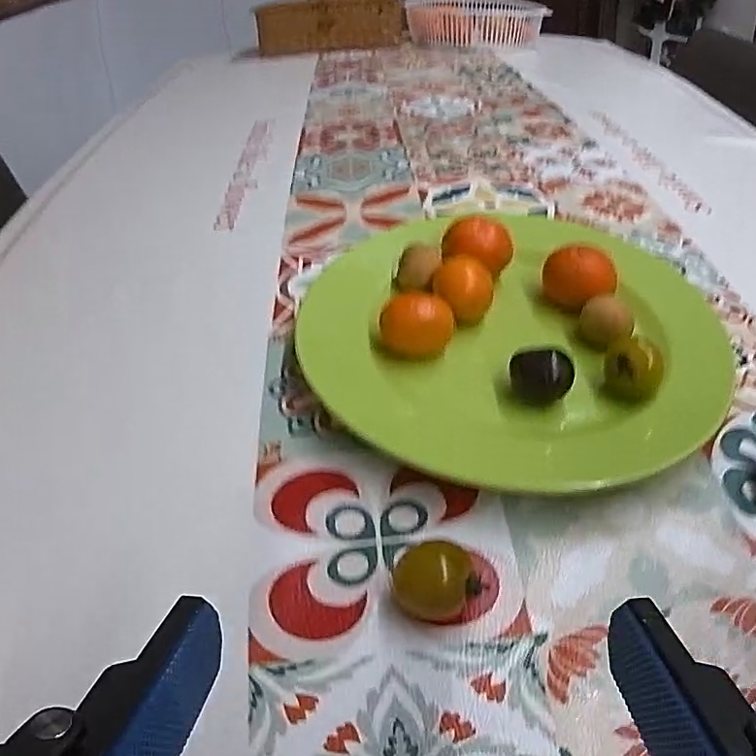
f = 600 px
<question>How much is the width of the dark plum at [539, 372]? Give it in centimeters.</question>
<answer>2.9 cm or so.</answer>
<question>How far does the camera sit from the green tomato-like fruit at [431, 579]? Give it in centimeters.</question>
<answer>19.3 cm from the camera.</answer>
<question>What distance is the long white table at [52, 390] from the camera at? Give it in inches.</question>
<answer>Depth: 11.6 in.</answer>
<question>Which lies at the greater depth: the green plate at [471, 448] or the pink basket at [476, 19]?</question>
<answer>The more distant is the pink basket.</answer>
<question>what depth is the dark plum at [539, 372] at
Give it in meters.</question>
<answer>Its depth is about 0.256 m.</answer>
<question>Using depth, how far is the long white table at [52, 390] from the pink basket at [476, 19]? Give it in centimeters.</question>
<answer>~95.2 cm</answer>
